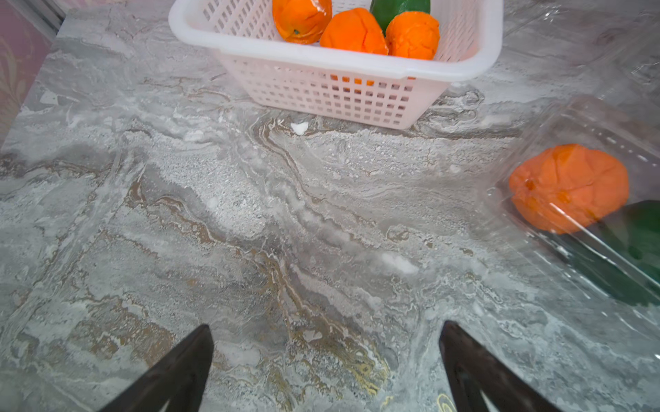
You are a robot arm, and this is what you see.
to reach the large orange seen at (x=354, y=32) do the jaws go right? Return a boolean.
True
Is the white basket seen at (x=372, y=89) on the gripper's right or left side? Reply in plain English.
To line up with the white basket seen at (x=372, y=89), the gripper must shift right.
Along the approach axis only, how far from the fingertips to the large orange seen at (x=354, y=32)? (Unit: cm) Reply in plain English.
The forward offset of the large orange seen at (x=354, y=32) from the gripper's fingertips along the approach axis is 21.1 cm.
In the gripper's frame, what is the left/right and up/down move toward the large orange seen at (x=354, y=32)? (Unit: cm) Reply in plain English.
In the gripper's own frame, pointing the fingers straight at the large orange seen at (x=354, y=32) calls for a shift of 2.6 cm to the right and 12.5 cm up.
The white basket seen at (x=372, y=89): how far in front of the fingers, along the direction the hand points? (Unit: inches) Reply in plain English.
Measured along the approach axis, the fingertips are short of the white basket seen at (x=372, y=89) by 6.2 in.
